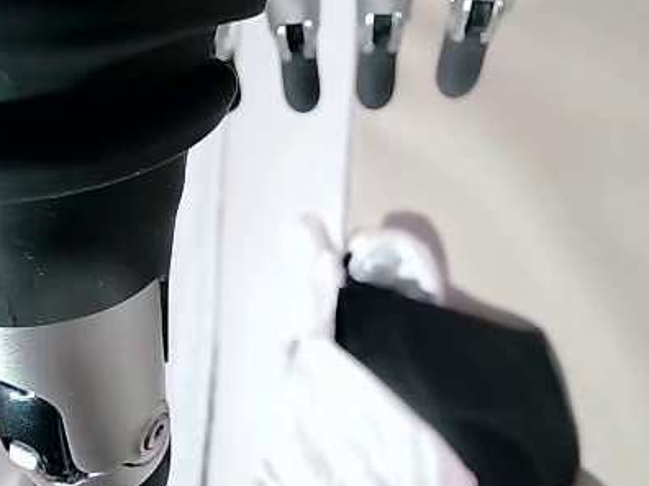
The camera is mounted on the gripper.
The range from the camera to the spot at column 123, row 292 is 7.8 cm.
Of the spot at column 481, row 144 and the spot at column 597, row 408, the lower depth value goes to the spot at column 597, row 408.
As the crow flies, the spot at column 12, row 280 to the spot at column 595, row 351 is 31.5 cm.
In this photo, of the spot at column 313, row 197 and the spot at column 231, row 316, the more distant one is the spot at column 231, row 316.
The straight-line distance between the spot at column 123, row 292 and the spot at column 231, row 316 is 69.6 cm.
